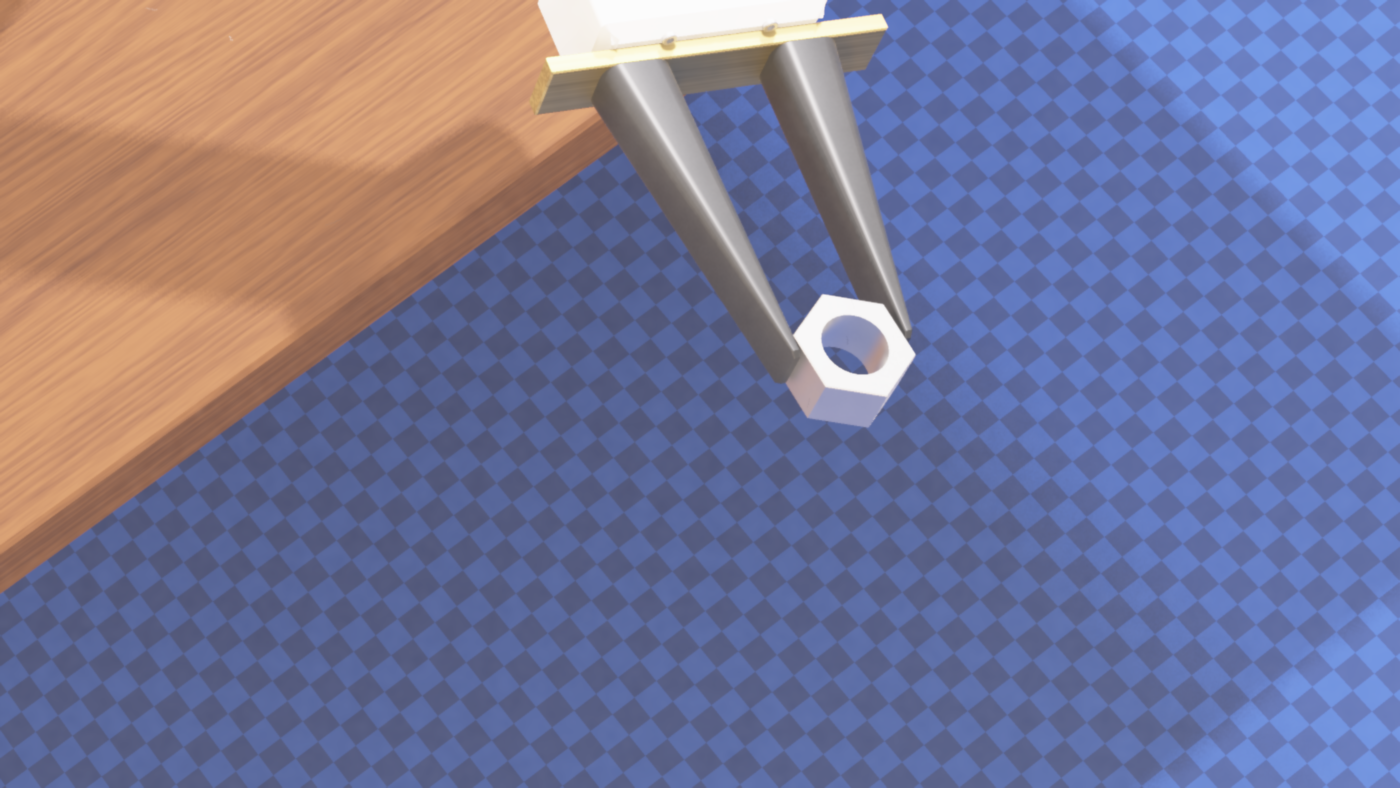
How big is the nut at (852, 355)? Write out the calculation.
Real size ~ 3.6 cm
Edge pixels: (841, 422), (861, 301)
Size in pixels = sqrt((861 - 841)**2 + (422 - 301)**2) = 123 px
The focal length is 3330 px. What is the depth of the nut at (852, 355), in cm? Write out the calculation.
Depth = focal length * real size / size in pixels = 3330 * 3.6 / 123 = 97.5 cm
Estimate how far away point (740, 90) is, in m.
1.952
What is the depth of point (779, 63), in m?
1.006
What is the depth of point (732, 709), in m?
1.804
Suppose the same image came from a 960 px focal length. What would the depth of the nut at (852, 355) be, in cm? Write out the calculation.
Depth = focal length * real size / size in pixels = 960 * 3.6 / 123 = 28.1 cm
